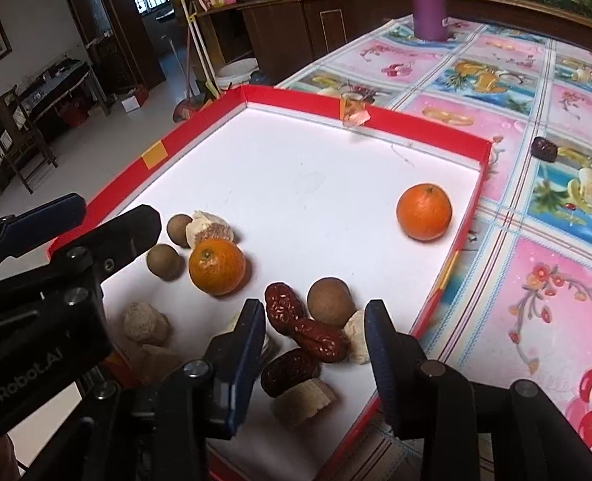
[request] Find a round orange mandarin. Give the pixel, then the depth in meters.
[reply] <218, 264>, 0.171 m
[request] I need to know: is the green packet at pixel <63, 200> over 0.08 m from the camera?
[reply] I'd need a view that shows the green packet, and this one doesn't.
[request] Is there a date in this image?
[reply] yes
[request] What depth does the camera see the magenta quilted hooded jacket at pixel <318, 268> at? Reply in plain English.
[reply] I can't spot any magenta quilted hooded jacket.
